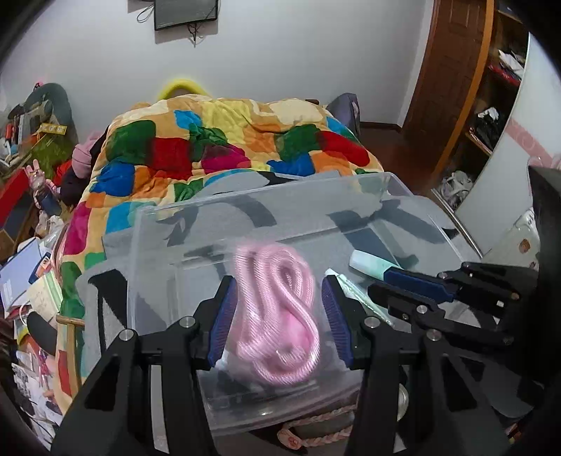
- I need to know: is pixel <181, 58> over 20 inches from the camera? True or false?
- True.
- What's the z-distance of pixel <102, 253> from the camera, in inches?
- 12.3 inches.
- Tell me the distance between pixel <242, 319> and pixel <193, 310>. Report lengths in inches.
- 2.7 inches.
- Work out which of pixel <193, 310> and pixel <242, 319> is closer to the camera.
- Pixel <242, 319>.
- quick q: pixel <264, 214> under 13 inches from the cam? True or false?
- True.
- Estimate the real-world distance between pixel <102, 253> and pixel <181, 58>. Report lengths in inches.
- 53.4 inches.
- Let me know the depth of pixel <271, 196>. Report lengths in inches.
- 7.1 inches.
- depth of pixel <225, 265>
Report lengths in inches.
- 8.1 inches.
